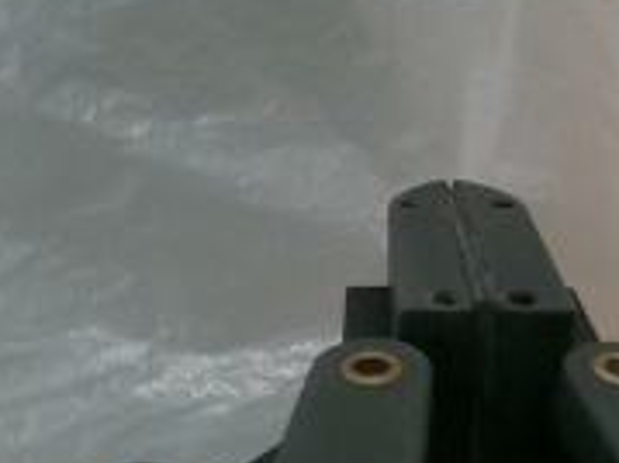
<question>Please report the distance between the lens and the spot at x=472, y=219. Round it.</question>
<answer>0.11 meters</answer>
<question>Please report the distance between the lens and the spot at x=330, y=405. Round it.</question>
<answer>0.07 meters</answer>
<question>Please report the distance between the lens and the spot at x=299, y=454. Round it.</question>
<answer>0.06 meters</answer>
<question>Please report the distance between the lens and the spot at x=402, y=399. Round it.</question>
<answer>0.07 meters</answer>
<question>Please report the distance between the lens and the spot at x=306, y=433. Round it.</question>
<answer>0.06 meters</answer>
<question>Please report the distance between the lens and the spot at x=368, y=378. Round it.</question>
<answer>0.07 meters</answer>
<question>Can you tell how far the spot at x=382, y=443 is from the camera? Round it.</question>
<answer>0.06 meters</answer>
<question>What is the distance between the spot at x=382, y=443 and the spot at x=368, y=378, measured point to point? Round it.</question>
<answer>0.01 meters</answer>
